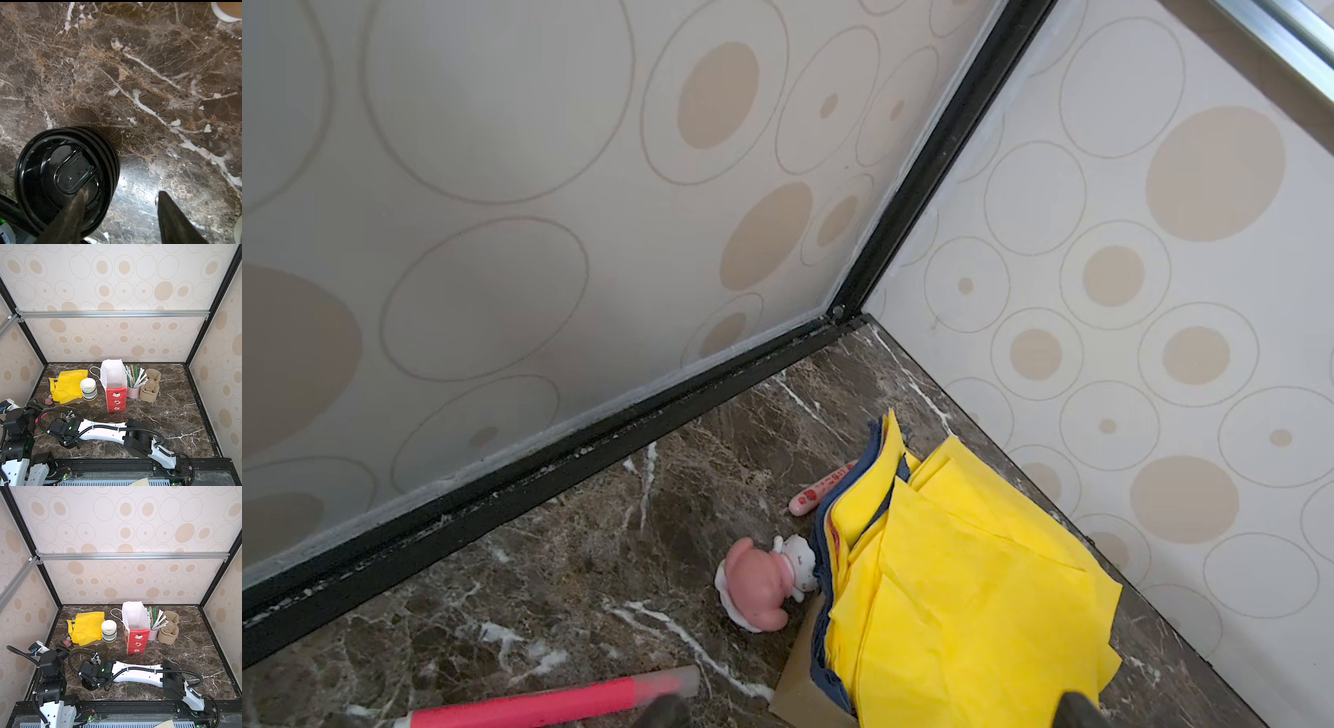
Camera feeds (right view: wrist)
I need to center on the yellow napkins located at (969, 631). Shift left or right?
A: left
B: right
B: right
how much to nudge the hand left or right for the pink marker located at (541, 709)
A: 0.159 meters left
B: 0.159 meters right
A: 0.159 meters left
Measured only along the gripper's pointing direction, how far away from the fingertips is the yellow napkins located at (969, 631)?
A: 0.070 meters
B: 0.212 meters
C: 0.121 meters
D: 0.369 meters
B: 0.212 meters
